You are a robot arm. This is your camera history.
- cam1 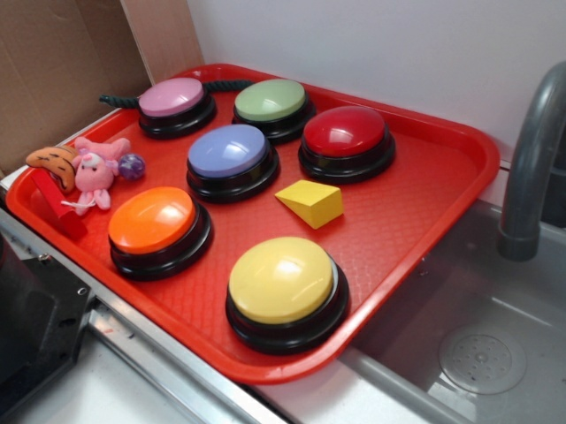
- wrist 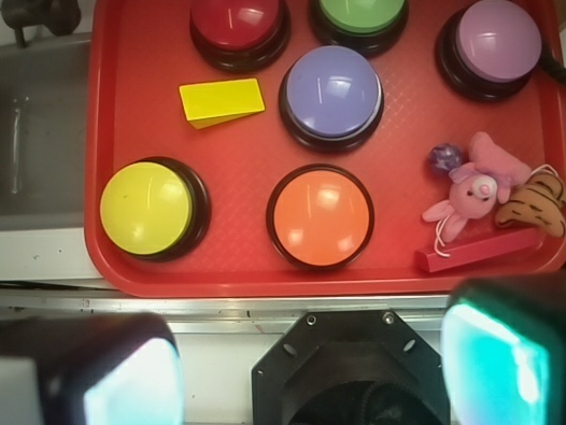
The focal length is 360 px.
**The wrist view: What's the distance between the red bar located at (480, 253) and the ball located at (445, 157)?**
Close to 8.1 cm.

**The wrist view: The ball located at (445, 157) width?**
Around 2.5 cm across.

